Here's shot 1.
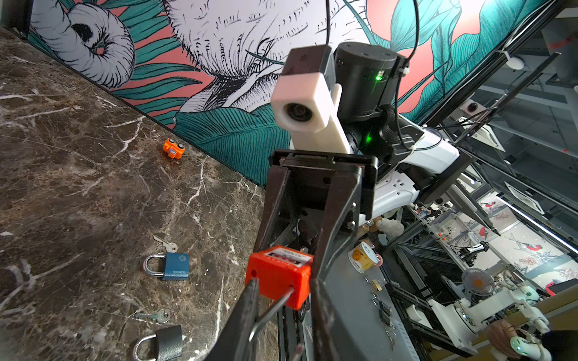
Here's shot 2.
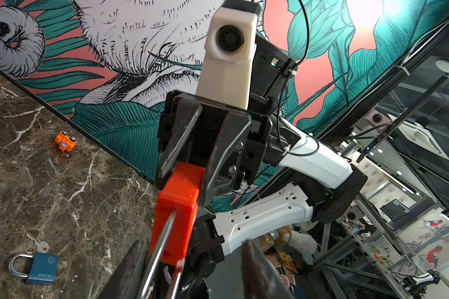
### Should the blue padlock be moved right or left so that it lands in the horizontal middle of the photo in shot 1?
Right

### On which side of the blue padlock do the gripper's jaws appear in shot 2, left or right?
Right

